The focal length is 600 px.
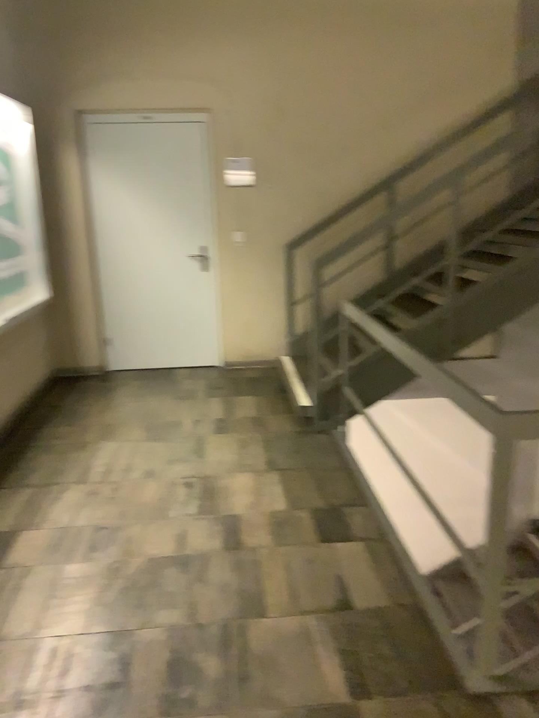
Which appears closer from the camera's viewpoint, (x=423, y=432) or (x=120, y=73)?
(x=423, y=432)

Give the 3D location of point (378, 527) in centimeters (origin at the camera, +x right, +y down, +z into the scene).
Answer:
(52, 82, 279)

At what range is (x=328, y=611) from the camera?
2.22 metres

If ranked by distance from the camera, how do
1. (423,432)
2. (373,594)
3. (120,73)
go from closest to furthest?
1. (373,594)
2. (423,432)
3. (120,73)

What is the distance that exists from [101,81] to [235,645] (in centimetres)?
437

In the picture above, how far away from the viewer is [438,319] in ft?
12.8

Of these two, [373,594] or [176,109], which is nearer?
[373,594]

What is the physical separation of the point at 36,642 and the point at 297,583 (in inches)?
38.6

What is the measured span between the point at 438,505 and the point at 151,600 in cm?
118

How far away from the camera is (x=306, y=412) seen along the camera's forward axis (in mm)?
4195

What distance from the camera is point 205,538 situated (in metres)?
2.73

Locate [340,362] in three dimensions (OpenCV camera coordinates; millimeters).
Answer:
(545, 82, 4574)

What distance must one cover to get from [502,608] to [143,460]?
2276mm

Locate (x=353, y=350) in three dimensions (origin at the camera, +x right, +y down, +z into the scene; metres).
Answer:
(0.67, 0.00, 4.70)

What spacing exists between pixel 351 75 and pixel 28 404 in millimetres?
3617

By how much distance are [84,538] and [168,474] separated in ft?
2.36

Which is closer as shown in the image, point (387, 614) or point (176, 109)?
point (387, 614)

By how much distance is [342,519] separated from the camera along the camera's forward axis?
9.40 feet

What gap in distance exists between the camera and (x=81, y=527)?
2.84m

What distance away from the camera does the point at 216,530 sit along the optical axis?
9.19 ft

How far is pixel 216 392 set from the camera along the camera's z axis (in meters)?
4.79

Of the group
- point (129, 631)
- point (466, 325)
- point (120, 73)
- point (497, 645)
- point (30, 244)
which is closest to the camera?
point (497, 645)

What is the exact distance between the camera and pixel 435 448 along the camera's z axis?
258 cm
